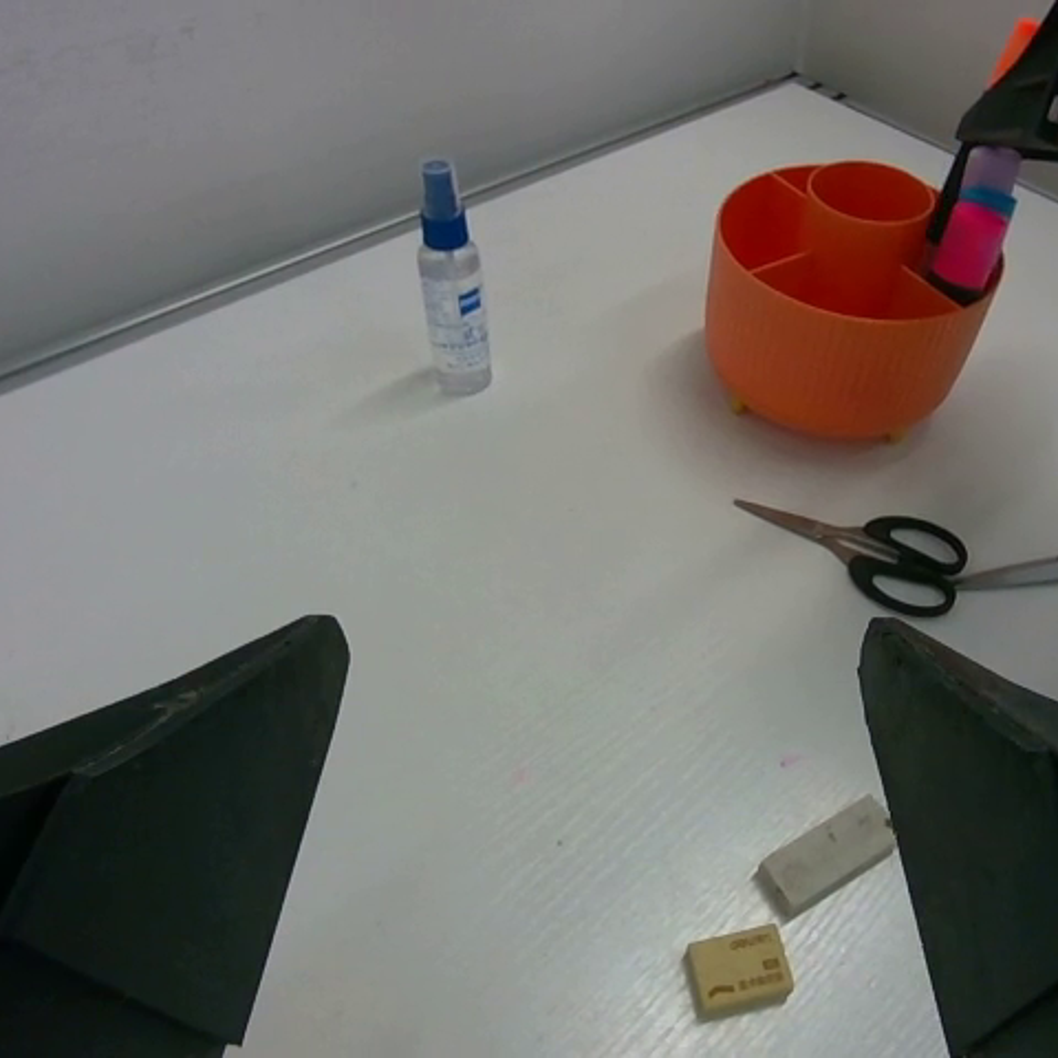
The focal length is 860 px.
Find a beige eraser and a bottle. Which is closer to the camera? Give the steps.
Beige eraser: at (741, 970), depth ≈ 29.0 cm
Bottle: at (452, 281), depth ≈ 43.2 cm
Depths: 29.0 < 43.2
Answer: beige eraser
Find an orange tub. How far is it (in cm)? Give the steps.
Location: (829, 336)
Edges: (832, 438), (870, 165)
Span in pixels = sqrt((870 - 832)^2 + (438 - 165)^2) = 276 px
Real span ≈ 14.1 cm
Distance from the camera = focal length * real span / span in pixels = 860 * 14.1 / 276 = 43.9 cm
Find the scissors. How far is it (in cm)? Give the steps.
Location: (869, 549)
Edges: (739, 509), (952, 580)
Span in pixels = sqrt((952 - 739)^2 + (580 - 509)^2) = 225 px
Real span ≈ 10.9 cm
Distance from the camera = focal length * real span / span in pixels = 860 * 10.9 / 225 = 41.7 cm
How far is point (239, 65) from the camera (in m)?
0.523
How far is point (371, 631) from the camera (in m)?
0.385
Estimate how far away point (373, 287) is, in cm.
55.0
